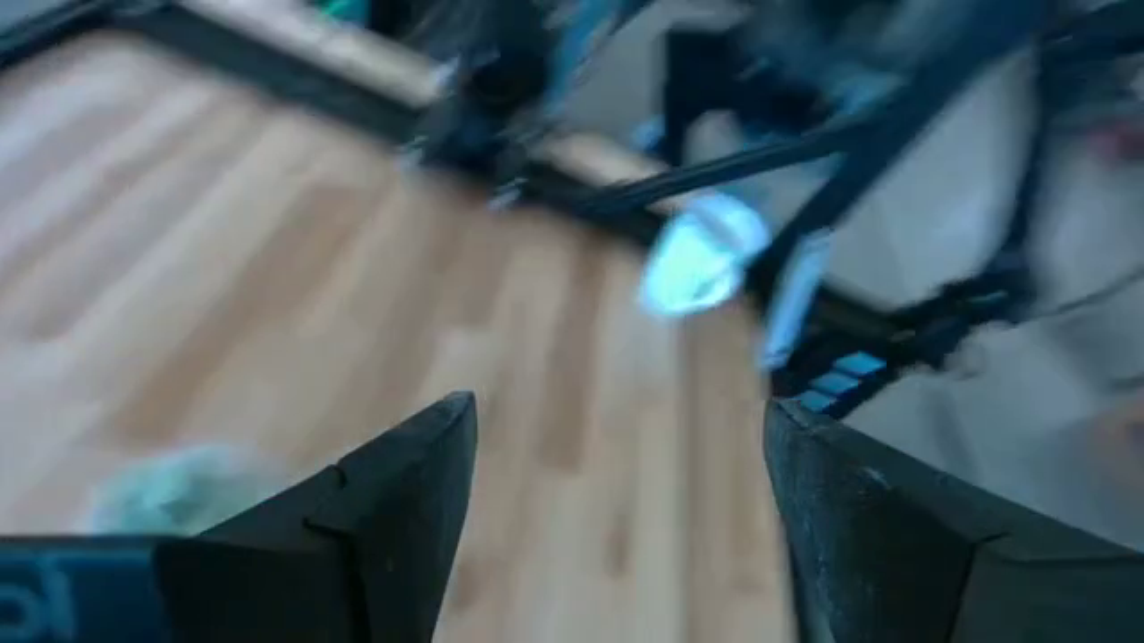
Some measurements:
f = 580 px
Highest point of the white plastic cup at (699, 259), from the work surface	11 cm
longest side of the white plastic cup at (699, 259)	14 cm
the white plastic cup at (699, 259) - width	9 cm
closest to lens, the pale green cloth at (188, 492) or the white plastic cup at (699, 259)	the pale green cloth
